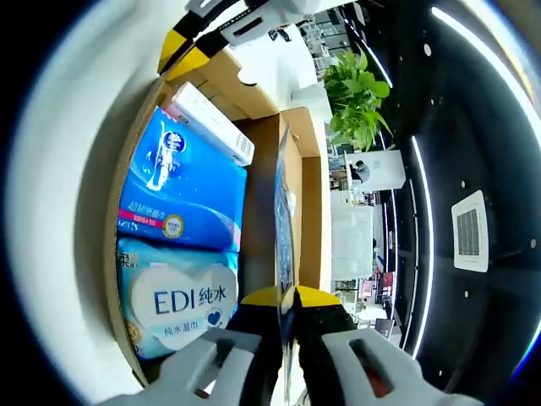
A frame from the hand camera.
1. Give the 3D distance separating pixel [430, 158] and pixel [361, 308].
Around 375.9 centimetres
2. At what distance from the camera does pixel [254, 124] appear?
Around 23.3 centimetres
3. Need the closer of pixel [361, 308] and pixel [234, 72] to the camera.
Pixel [234, 72]
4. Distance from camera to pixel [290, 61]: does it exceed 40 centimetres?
Yep
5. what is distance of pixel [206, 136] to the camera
Around 15.2 centimetres
